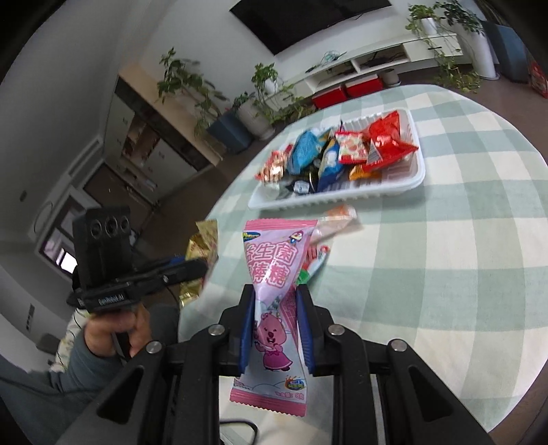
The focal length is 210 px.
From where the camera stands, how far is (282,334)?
0.326 feet

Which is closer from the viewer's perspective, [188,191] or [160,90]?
[160,90]

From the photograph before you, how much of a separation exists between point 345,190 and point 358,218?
0.04 metres

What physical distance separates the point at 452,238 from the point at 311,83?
1.93m

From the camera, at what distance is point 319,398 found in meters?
0.14

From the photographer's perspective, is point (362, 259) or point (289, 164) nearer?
point (362, 259)

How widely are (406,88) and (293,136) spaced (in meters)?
0.30

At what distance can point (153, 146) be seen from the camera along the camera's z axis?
2.91m

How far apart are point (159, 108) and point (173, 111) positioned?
0.22 m

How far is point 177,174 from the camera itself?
336.6 centimetres

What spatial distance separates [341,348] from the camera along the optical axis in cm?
6.6

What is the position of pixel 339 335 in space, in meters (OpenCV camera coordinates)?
(0.025, 0.039, 0.073)

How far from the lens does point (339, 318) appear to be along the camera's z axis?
173mm

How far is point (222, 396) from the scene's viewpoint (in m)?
0.19

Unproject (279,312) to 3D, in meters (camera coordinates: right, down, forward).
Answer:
(0.003, 0.040, 0.105)

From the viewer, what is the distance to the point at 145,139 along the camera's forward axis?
2.79 metres

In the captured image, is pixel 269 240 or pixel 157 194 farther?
pixel 157 194

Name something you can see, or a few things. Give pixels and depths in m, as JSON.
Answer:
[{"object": "pale orange-tipped wrapper", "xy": [339, 217], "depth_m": 0.222}, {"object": "pink candy bag", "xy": [274, 308], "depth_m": 0.104}]
